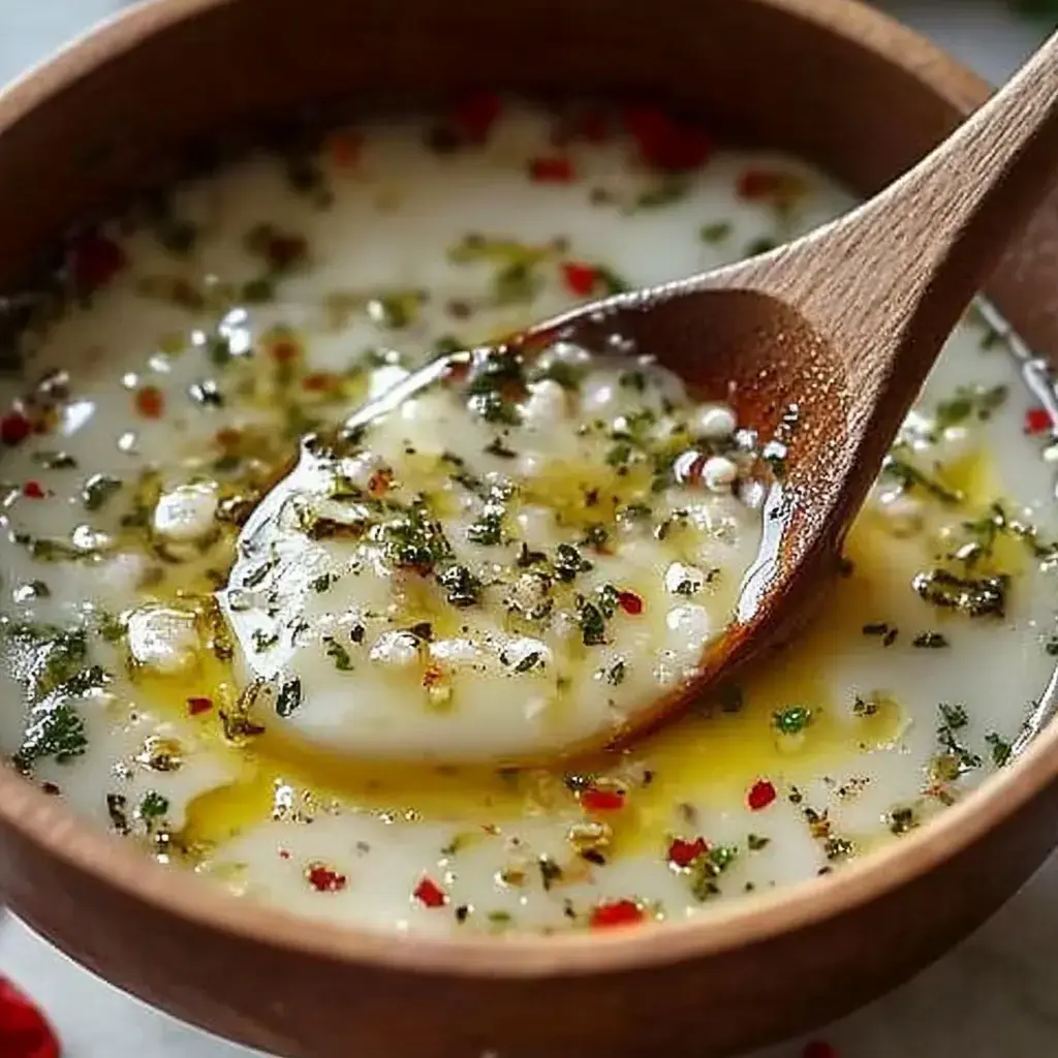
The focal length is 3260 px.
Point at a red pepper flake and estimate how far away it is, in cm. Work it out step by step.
Location: (666, 139)
Opposite edges: (624, 118), (707, 161)
Apparent size = √((707 − 624)² + (161 − 118)²) = 93 px
Real size ≈ 1.3 cm
Distance from the camera = focal length × real size ÷ apparent size = 3260 × 1.3 ÷ 93 = 45.6 cm
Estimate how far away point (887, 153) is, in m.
0.427
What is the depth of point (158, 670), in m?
0.378
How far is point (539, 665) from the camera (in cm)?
37.0
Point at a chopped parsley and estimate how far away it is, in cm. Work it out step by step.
Location: (964, 592)
Opposite edges: (911, 583), (1005, 599)
Apparent size = √((1005 − 911)² + (599 − 583)²) = 95 px
Real size ≈ 1.1 cm
Distance from the camera = focal length × real size ÷ apparent size = 3260 × 1.1 ÷ 95 = 37.7 cm
